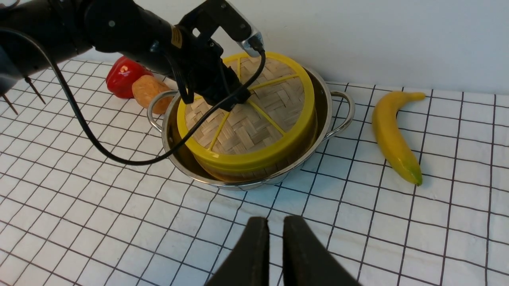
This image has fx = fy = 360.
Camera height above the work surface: 19.3 inches.
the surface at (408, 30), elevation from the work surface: 4.5 inches.
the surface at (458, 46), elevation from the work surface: 3.5 inches.
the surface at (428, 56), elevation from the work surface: 2.7 inches.
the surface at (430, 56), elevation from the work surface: 2.7 inches.
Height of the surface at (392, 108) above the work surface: 1.0 inches.
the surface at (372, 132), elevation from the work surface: 0.0 inches.
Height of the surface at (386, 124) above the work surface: 1.2 inches.
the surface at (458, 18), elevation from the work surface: 5.4 inches.
